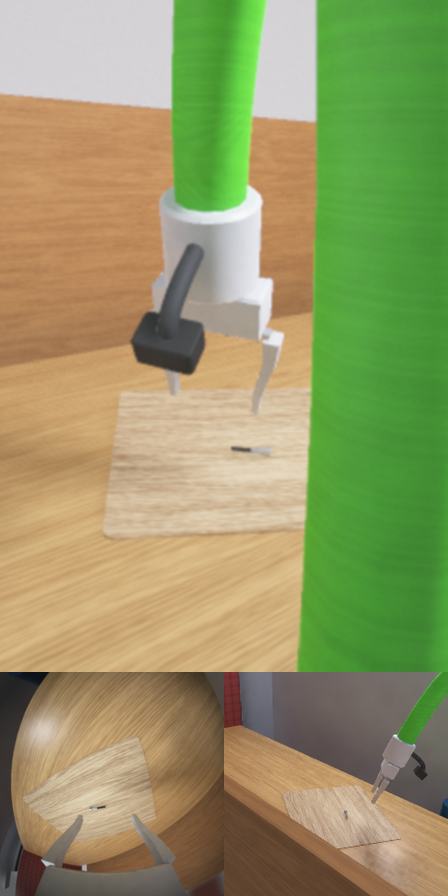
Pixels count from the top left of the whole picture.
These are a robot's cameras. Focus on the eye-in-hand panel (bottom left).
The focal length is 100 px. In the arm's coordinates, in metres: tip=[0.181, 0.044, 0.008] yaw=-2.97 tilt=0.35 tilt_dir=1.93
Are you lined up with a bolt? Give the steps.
Bolt: at (96, 807)
Where the gripper would land: (103, 782)
Gap right in the image ≈ -0.023 m
Gap up in the image ≈ -0.072 m
Image right, in the arm's axes = (cos(yaw), sin(yaw)) = (cos(-2.97), sin(-2.97)) = (-0.985, -0.171)
Image up, in the arm's axes = (-sin(yaw), cos(yaw)) = (0.171, -0.985)
Move = gap right × image right + gap up × image up = -0.023 × (-0.985, -0.171) + (-0.072) × (0.171, -0.985) = (0.010, 0.075) m
New position = tip + move = (0.181, 0.044) + (0.010, 0.075) = (0.191, 0.119) m
Distance to move = √(0.010² + 0.075²) = 0.076 m
Lined up (within 0.02 m)? 0.076 ≥ 0.02, so no
